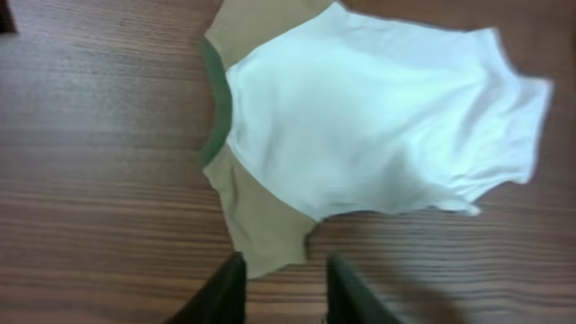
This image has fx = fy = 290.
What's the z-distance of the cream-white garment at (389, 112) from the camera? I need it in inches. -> 12.6 inches.
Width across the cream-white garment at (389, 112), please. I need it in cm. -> 20.7 centimetres.
